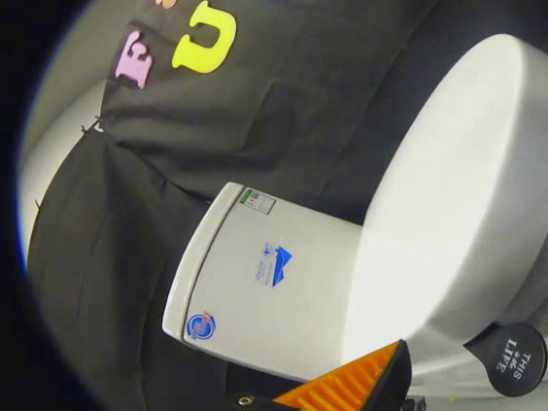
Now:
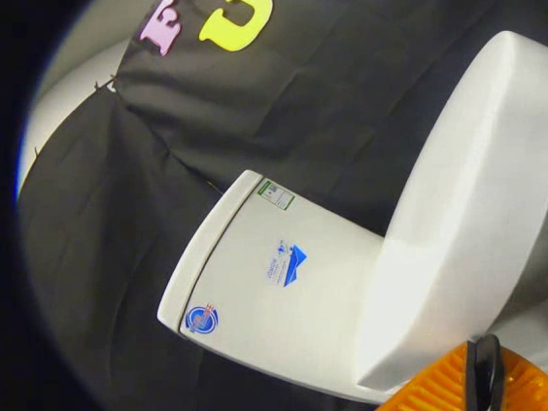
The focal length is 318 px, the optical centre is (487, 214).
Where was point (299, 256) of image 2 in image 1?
[285, 256]
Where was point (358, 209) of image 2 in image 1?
[348, 204]
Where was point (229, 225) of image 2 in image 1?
[217, 235]
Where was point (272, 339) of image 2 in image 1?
[267, 337]
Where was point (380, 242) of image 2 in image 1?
[359, 233]
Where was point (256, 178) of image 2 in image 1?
[238, 188]
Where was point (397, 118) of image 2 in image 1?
[375, 110]
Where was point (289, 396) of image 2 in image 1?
hidden
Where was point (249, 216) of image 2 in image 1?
[234, 225]
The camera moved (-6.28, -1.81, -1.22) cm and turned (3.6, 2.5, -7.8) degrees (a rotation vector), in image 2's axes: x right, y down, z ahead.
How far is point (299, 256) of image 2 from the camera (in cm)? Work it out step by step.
In image 1: (285, 256)
Lens distortion: too large to triangulate
Estimated depth ≈ 43.6 cm
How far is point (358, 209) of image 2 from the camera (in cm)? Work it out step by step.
In image 1: (348, 204)
Lens distortion: too large to triangulate
Estimated depth ≈ 114.5 cm
